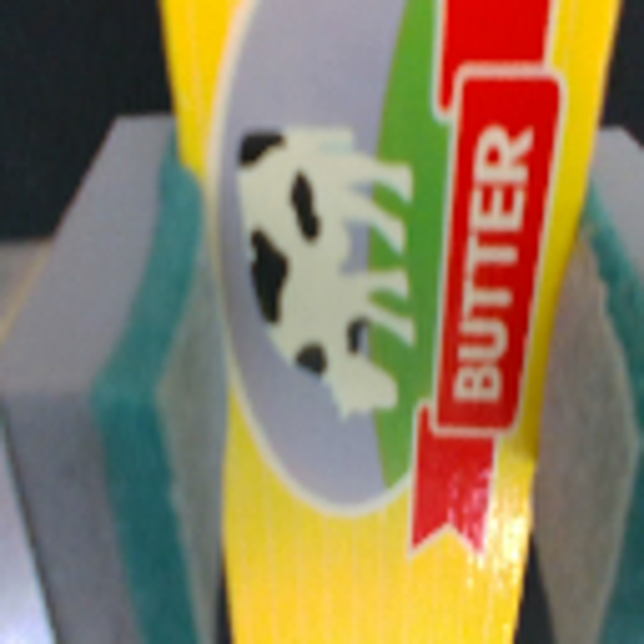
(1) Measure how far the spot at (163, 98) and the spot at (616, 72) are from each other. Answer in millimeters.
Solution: 98 millimeters or so.
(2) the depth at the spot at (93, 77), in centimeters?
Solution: Roughly 13.1 centimeters.
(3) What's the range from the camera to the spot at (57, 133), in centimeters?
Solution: Depth: 13.4 centimeters.
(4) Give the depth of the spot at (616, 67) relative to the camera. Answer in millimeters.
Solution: It's roughly 135 millimeters from the lens.
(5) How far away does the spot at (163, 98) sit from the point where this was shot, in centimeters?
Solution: It's roughly 13.2 centimeters from the lens.
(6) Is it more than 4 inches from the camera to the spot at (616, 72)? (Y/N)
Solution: Y
